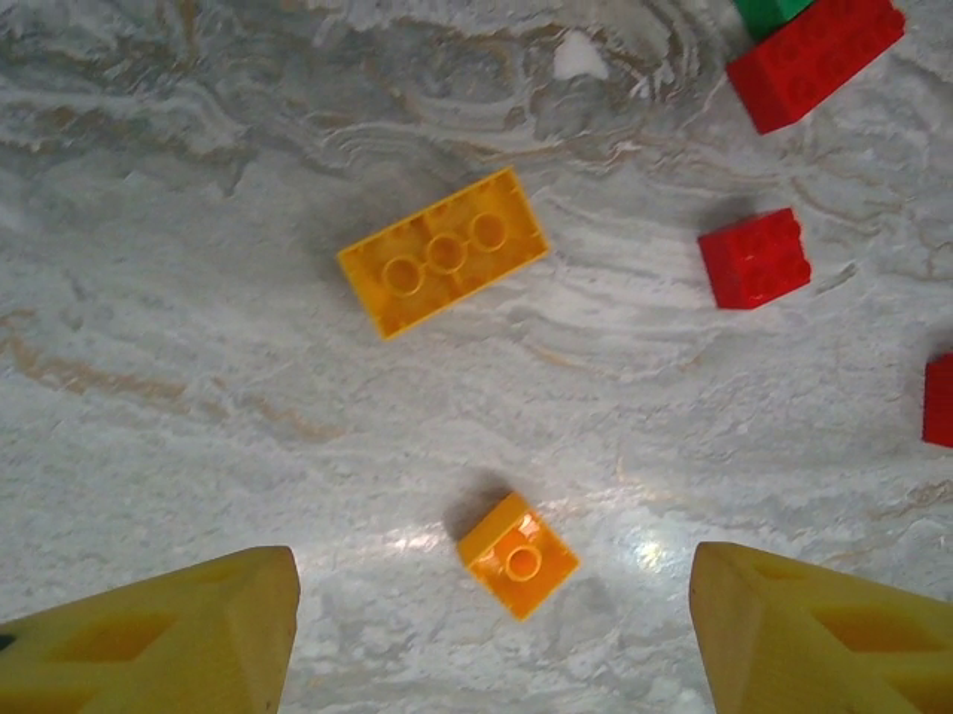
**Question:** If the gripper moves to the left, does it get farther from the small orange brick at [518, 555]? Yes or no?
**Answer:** yes

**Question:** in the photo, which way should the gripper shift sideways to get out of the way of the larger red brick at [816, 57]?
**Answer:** left

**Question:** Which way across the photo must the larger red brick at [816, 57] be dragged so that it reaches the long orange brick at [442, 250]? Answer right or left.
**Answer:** left

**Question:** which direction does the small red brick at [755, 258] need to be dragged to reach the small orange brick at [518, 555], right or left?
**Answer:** left

